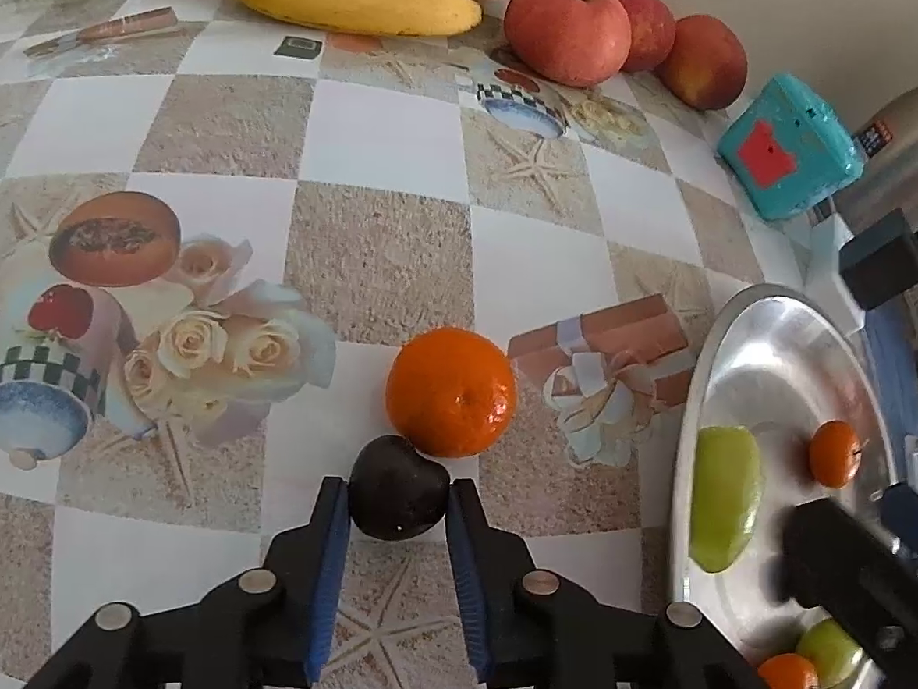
How far from the camera would you say the orange at (451, 394) is?
A. 12.2 cm
B. 7.9 cm
Answer:
A
How wide does the hand have to open to take the orange at (451, 394)?
A. 1.3 cm
B. 3.5 cm
C. 2.2 cm
D. 0.8 cm
Answer:
B
If I drew a straight line from the small dark fruit at (398, 489) to the orange at (451, 394), how long would it be?
A. 2.8 cm
B. 7.1 cm
C. 4.4 cm
Answer:
A
Width across the small dark fruit at (398, 489), please.
A. 2.7 cm
B. 1.6 cm
C. 4.4 cm
D. 7.3 cm
Answer:
A
Compute the depth of the small dark fruit at (398, 489) in camera coordinates.
A. 8.1 cm
B. 11.8 cm
C. 5.6 cm
Answer:
B
